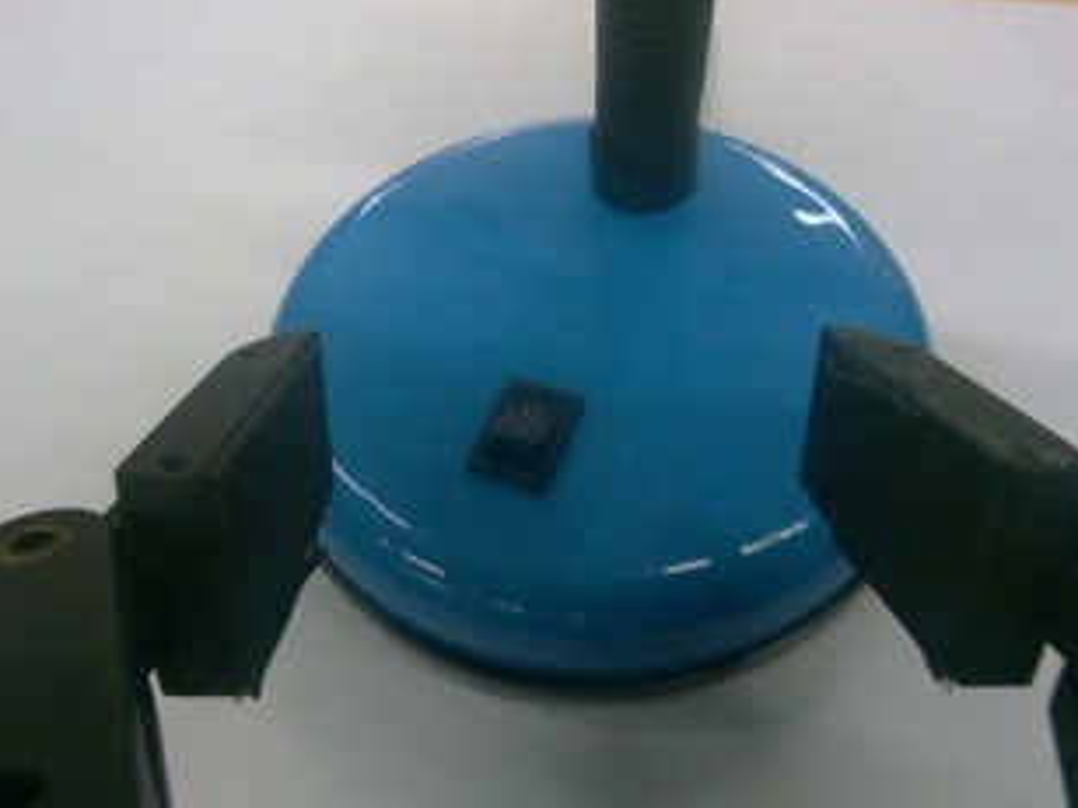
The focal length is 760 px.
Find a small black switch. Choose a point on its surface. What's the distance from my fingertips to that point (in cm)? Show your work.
Where the fingertips would meet: pixel (573, 432), depth ~ 11.2 cm
Small black switch: pixel (533, 417), depth ~ 14.0 cm
Forward = object depth - fingertip depth = 14.0 - 11.2 = 2.8 cm
Right of the fingertips ~ -0.5 cm
Down from the fingertips ~ -0.1 cm
Distance = sqrt(forward**2 + right**2 + down**2) = sqrt(2.8**2 + (-0.5)**2 + (-0.1)**2) = 2.8 cm
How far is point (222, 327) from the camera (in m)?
0.197
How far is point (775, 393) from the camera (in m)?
0.143
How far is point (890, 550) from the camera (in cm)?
8.6
